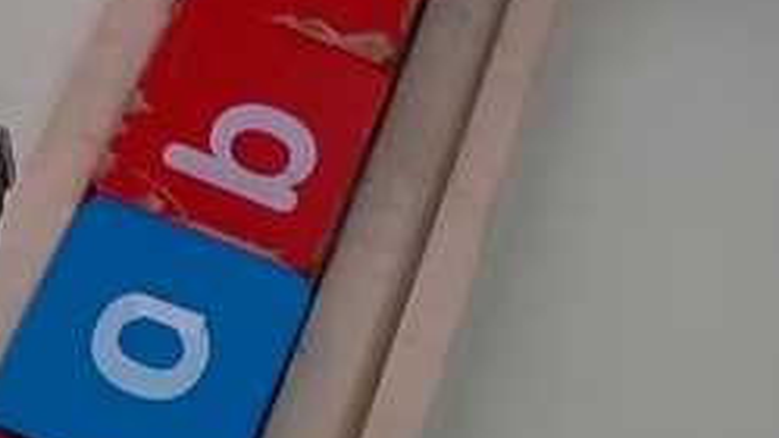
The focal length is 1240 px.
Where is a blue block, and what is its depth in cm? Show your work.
Position in the image: (151, 345)
Edges: (34, 305), (269, 399)
Size in the image = sqrt((269 - 34)**2 + (399 - 305)**2) = 253 px
Physical size ~ 3.1 cm
Distance from the camera = focal length * physical size / size in the image = 1240 * 3.1 / 253 = 15.2 cm
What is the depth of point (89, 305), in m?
0.153
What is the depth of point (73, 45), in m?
0.181
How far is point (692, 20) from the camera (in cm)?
19.0
